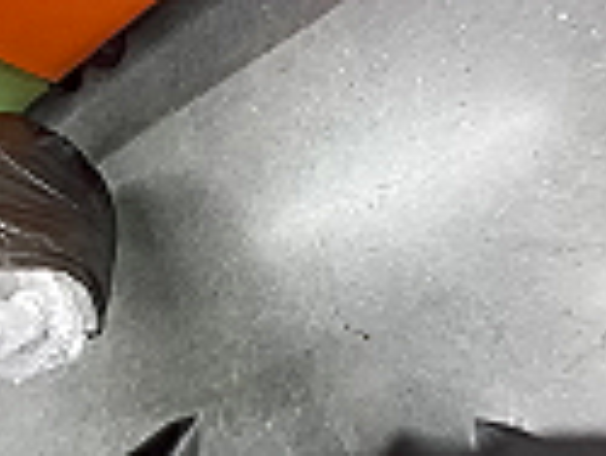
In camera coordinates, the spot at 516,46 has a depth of 51.8 centimetres.
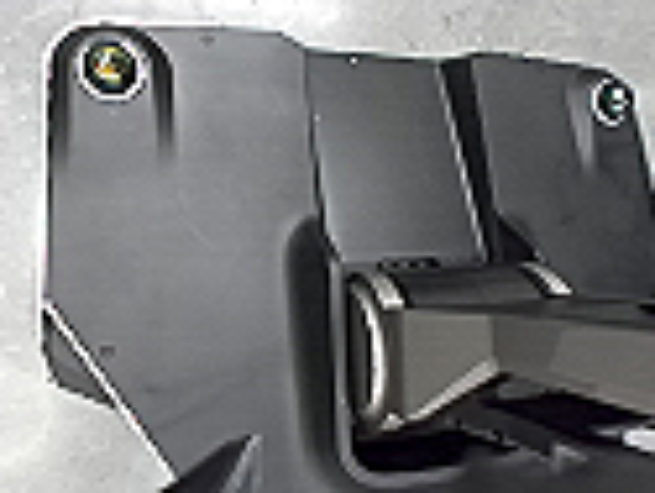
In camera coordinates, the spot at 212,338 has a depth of 39.0 centimetres.
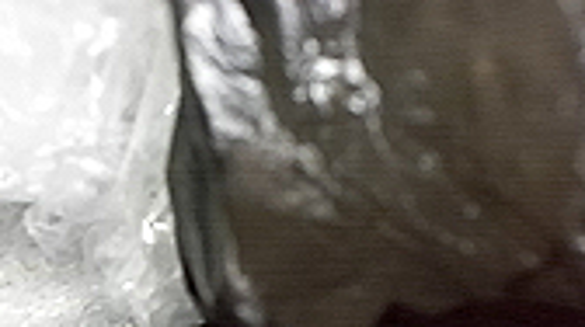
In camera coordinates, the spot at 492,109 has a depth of 8.5 centimetres.
